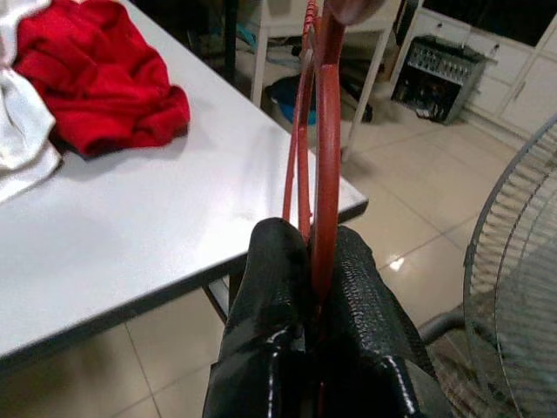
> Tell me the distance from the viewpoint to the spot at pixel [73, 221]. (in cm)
I'd say 22.2 cm.
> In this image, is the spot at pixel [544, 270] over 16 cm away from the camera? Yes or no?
yes
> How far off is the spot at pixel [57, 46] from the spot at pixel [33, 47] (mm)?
Around 16 mm, point to point.
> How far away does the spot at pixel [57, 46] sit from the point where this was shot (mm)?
Estimated at 242 mm.
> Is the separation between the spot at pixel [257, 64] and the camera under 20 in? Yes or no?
no
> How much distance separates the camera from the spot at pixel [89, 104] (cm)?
Close to 25.6 cm.
